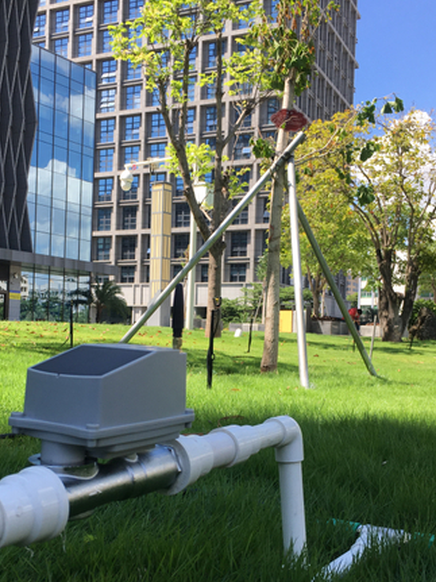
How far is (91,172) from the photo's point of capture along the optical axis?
51.5 m

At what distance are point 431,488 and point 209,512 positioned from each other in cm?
115

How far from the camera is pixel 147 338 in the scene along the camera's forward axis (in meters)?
16.4

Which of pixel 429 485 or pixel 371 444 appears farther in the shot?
pixel 371 444

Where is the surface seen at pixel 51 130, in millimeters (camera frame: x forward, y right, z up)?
(48729, -13845, 13275)

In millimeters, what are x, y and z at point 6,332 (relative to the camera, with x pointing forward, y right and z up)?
(13241, -4967, -980)

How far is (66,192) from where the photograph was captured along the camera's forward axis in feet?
162

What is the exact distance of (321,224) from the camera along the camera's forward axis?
105 ft

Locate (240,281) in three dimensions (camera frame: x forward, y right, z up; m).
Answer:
(65.95, 2.55, 0.98)

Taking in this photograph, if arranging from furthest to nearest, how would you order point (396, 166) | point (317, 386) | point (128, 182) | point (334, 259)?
point (334, 259) > point (396, 166) > point (128, 182) > point (317, 386)

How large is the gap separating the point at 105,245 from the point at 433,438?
69.2 metres

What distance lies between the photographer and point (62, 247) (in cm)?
4881

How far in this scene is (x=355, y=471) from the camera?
3.08 meters

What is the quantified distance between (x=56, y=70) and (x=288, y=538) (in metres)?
53.4

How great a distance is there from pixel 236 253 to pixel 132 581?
65.1m

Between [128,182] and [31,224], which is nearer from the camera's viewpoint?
[128,182]

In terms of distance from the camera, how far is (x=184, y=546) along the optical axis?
1.73 m

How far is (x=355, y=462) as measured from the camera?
10.5ft

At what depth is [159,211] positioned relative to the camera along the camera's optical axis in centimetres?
5783

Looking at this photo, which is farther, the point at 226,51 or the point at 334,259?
the point at 226,51

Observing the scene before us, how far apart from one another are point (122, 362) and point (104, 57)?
249 feet

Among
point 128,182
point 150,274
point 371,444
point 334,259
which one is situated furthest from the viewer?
point 150,274

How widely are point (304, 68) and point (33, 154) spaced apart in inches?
1679
